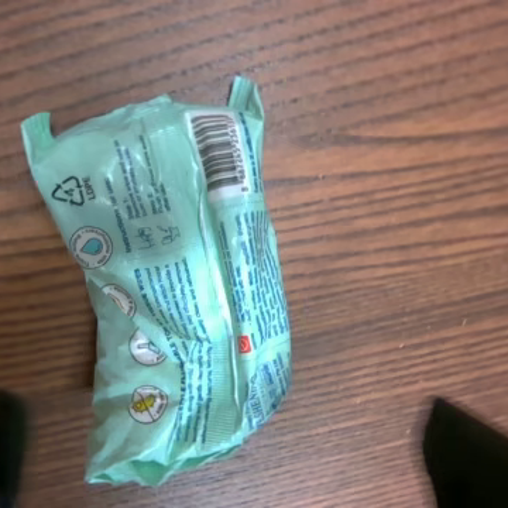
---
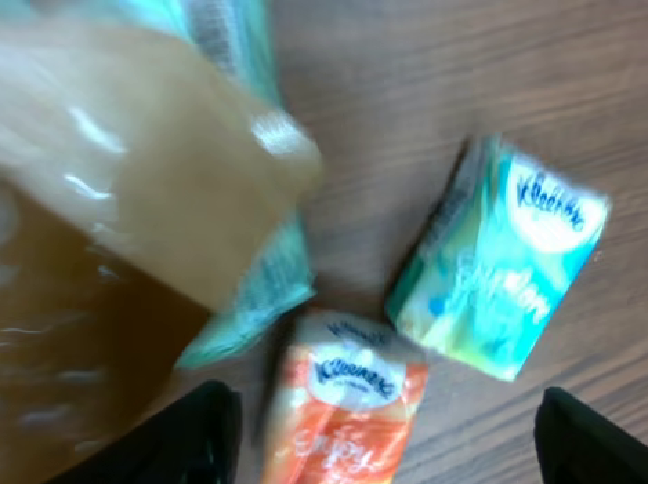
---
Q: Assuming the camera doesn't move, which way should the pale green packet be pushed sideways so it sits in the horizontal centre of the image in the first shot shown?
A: right
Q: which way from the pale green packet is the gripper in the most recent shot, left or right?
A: left
